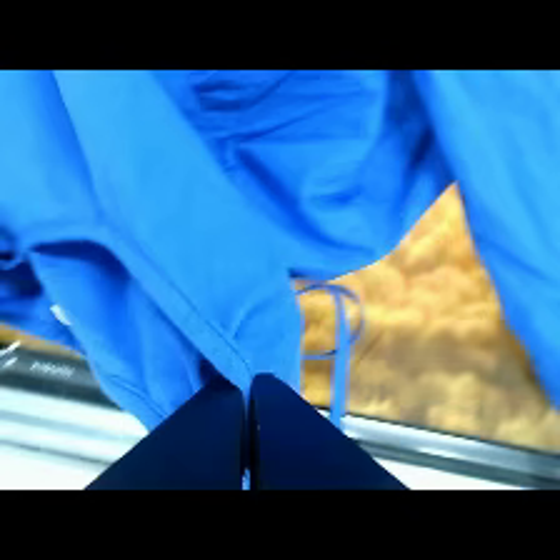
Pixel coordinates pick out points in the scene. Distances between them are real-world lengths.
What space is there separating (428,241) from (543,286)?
0.071 metres

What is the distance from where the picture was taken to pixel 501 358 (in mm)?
370

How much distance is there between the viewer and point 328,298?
0.379 meters

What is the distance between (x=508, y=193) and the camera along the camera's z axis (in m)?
0.321

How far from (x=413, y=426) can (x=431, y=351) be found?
2.01 inches

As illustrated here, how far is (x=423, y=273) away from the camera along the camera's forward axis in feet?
1.220

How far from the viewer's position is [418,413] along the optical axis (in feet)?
1.243

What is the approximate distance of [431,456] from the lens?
1.247 ft

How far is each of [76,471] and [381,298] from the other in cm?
24.5

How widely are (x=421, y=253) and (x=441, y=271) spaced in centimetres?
1.7

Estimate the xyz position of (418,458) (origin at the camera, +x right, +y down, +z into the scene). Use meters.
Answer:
(0.117, 0.099, 0.382)

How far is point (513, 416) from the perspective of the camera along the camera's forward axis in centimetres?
37.4

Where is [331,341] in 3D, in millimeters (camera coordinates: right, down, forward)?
(59, 21, 382)

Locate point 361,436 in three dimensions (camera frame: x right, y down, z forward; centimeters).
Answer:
(7.9, 8.5, 38.5)

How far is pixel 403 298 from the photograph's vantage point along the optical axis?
37.6 cm

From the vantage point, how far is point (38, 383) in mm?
406

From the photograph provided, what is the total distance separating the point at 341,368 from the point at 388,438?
0.185 ft

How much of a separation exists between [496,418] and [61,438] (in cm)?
29.7
